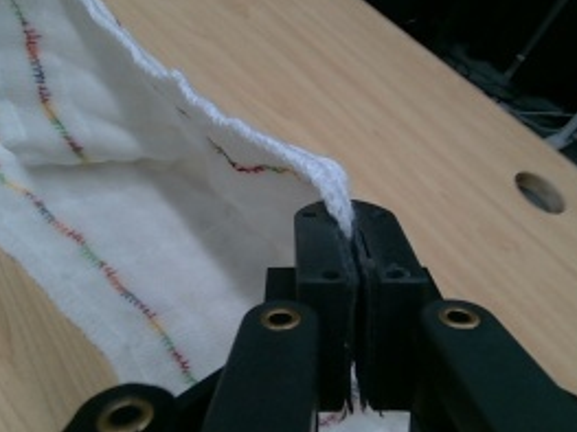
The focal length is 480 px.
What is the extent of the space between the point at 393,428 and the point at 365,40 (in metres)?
0.393

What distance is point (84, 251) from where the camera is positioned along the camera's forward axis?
24.6cm

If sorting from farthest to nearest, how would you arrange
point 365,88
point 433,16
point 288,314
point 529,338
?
1. point 433,16
2. point 365,88
3. point 529,338
4. point 288,314

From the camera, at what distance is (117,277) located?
0.794 ft

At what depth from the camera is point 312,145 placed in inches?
14.12

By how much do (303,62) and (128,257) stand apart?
10.34 inches

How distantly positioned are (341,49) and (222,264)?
0.986ft

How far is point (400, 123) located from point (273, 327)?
375 millimetres

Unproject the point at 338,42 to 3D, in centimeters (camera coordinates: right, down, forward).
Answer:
(5.1, -17.5, 47.7)

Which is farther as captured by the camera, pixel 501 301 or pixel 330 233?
pixel 501 301

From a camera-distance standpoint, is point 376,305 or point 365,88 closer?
point 376,305

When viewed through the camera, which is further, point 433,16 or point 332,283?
point 433,16

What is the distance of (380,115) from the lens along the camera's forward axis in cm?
41.5

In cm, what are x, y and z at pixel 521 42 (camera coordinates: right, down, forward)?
(100.0, -74.6, 199.6)

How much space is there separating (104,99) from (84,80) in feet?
0.040

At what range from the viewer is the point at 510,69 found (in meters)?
2.070

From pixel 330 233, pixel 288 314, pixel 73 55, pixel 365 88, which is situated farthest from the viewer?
pixel 365 88

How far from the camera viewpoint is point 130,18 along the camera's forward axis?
395mm

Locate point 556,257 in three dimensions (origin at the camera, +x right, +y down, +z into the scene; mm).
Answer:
(205, 32, 359)

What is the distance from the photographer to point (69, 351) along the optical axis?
21.5 cm

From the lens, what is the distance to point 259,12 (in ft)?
1.540

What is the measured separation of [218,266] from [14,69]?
137 millimetres

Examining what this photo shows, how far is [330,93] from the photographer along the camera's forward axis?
0.412 metres
